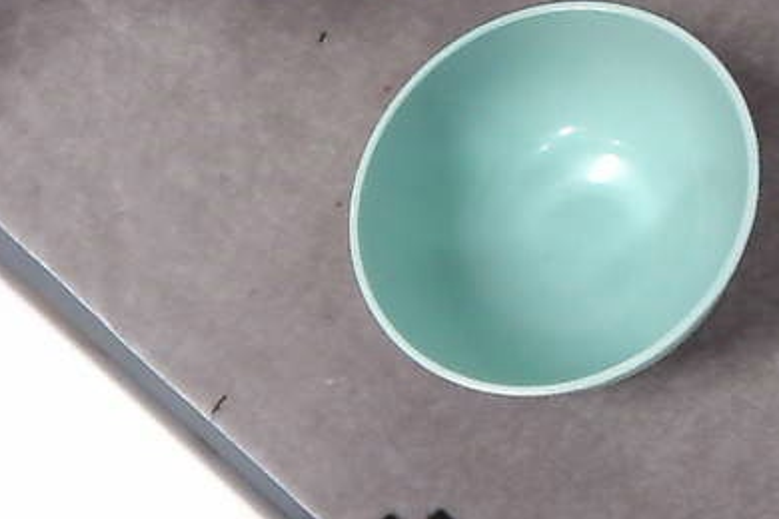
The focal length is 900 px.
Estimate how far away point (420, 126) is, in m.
0.289
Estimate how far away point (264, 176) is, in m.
0.368
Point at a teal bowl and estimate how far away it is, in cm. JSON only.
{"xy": [558, 180], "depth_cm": 31.0}
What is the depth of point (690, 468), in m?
0.274
